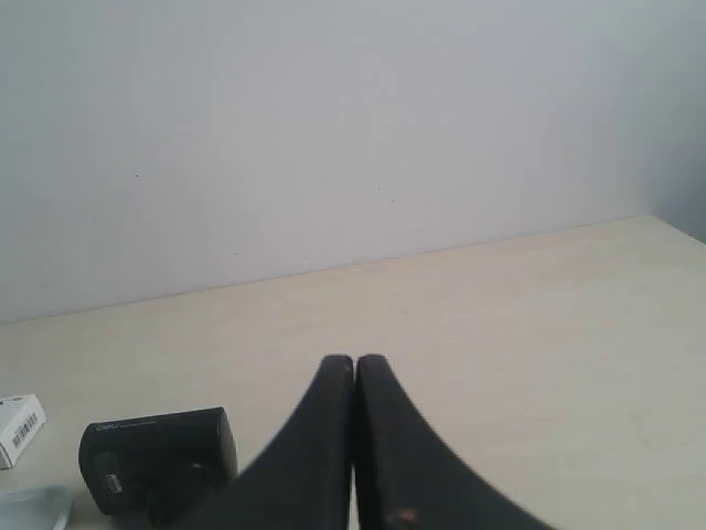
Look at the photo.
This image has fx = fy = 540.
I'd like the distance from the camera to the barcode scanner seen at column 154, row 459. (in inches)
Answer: 14 inches
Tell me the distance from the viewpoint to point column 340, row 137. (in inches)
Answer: 26 inches
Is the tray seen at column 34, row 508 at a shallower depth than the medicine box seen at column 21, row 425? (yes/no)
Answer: Yes
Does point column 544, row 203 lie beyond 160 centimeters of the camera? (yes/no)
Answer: No
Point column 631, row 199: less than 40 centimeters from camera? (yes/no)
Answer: No
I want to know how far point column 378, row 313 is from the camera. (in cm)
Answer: 60 centimeters
